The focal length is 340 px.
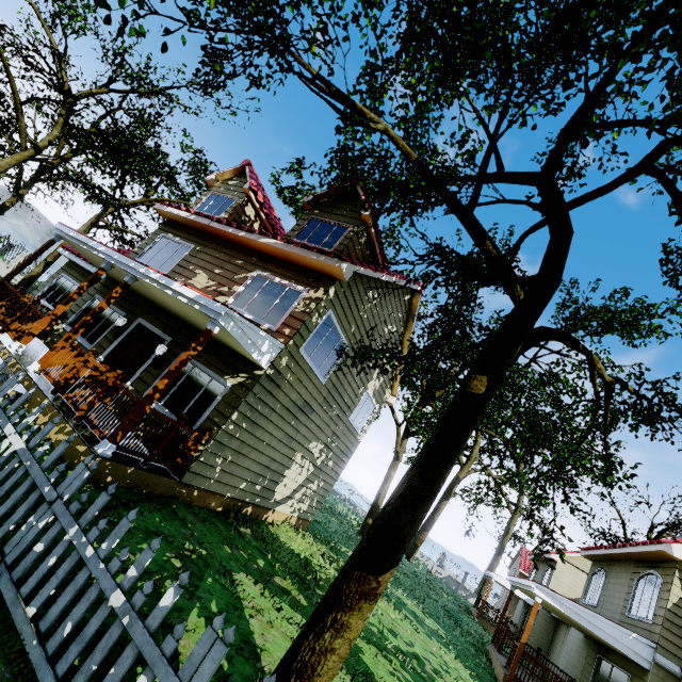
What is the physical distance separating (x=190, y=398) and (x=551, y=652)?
26754mm

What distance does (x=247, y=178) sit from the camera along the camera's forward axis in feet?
39.5

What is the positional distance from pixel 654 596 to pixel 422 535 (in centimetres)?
2052

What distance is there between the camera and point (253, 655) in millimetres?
4004

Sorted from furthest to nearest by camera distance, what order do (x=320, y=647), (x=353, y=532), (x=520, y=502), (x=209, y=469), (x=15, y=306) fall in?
(x=520, y=502) > (x=353, y=532) > (x=15, y=306) > (x=209, y=469) > (x=320, y=647)

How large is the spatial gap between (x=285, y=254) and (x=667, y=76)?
7.90 meters

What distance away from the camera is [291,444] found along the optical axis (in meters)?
9.87

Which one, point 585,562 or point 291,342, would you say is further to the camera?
point 585,562

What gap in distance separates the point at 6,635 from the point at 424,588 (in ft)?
72.8

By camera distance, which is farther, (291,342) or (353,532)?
(353,532)

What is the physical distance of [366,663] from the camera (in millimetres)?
5852

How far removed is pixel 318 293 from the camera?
28.1 ft

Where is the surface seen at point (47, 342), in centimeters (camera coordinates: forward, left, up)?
(1051, 905, -5)

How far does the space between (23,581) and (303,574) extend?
20.2 feet

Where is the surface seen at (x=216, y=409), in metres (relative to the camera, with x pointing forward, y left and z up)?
(7.53, 2.74, -1.52)

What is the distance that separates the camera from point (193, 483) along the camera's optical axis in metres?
7.17

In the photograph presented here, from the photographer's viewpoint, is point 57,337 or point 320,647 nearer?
point 320,647

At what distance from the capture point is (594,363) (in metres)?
6.41

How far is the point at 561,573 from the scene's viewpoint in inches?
887

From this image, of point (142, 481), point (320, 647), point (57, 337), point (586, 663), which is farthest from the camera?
point (586, 663)

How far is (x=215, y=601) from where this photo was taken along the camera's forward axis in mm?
4531

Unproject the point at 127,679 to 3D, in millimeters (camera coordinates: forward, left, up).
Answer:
(2775, 1739, -2754)

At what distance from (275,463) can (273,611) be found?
4388 mm
